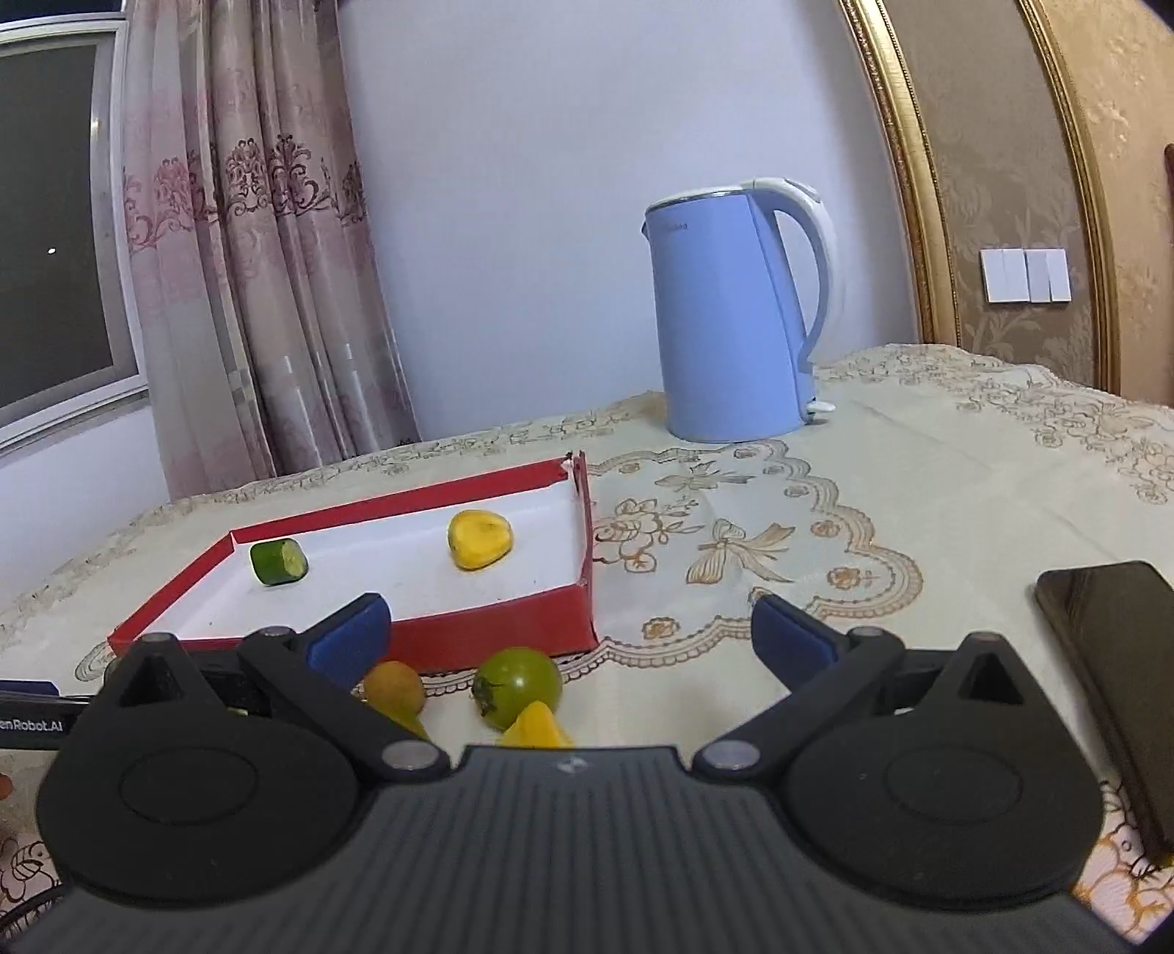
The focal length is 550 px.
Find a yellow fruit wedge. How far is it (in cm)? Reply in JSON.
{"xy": [478, 538], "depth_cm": 33.8}
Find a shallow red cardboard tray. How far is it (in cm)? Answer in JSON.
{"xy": [552, 621], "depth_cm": 23.1}
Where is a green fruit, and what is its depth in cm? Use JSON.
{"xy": [515, 677], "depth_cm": 19.1}
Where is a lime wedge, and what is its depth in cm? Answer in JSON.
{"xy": [279, 561], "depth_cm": 35.4}
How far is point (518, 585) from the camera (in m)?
0.310
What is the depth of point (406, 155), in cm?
123.9
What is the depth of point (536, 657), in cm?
20.1
